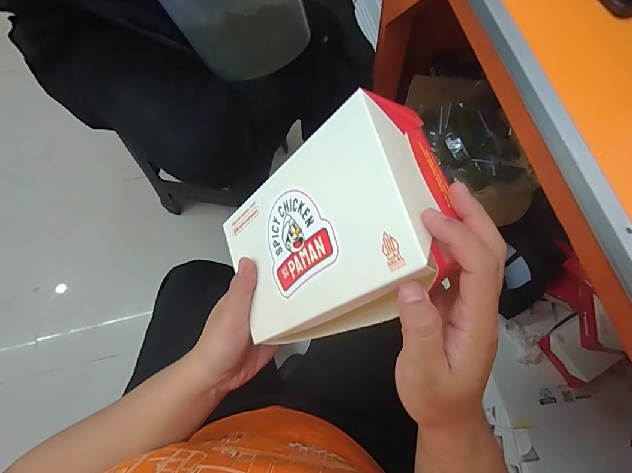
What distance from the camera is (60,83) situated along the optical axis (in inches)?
27.22

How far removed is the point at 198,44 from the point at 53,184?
56.81 inches

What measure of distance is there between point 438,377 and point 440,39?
83.1 centimetres

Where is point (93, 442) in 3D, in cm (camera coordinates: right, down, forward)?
(-17.7, 16.7, 29.9)

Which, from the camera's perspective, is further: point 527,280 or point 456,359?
point 527,280

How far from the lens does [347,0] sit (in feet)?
2.382

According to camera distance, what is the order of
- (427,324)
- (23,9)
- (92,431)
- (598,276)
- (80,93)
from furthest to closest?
(80,93) > (23,9) > (92,431) > (598,276) > (427,324)

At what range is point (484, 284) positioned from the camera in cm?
16.3

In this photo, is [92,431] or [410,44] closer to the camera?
[92,431]

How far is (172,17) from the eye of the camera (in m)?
0.563

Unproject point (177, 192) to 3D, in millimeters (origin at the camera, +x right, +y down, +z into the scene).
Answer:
(-421, -136, 1125)

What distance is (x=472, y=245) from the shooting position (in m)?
0.164

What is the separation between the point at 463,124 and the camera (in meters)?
0.752

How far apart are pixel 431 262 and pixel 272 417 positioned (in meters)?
0.325

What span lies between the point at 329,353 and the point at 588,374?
545 mm

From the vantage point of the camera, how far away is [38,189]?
1.654 m

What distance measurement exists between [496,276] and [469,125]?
0.695 metres

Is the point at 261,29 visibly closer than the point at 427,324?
No

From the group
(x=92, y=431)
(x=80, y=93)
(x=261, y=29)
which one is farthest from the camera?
(x=80, y=93)

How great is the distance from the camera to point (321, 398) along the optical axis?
21.79 inches

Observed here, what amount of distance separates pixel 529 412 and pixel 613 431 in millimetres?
165

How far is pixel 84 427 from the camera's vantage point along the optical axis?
31.2 centimetres

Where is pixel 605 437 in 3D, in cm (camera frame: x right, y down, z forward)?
(59.7, 41.4, 63.9)
